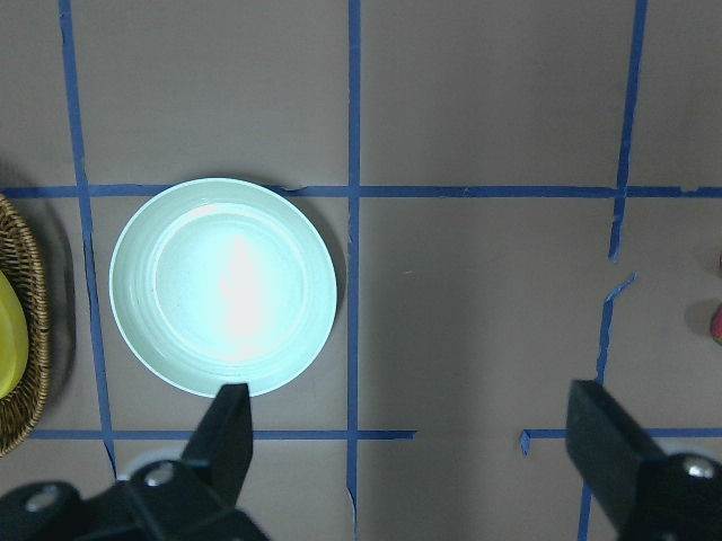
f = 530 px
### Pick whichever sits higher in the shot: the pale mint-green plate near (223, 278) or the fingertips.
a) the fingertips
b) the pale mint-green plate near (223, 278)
b

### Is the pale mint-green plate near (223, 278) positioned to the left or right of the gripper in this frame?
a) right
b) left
b

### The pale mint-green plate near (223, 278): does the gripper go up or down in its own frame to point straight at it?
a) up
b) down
b

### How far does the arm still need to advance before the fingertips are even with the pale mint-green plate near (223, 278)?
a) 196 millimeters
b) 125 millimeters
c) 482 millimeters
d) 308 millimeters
d

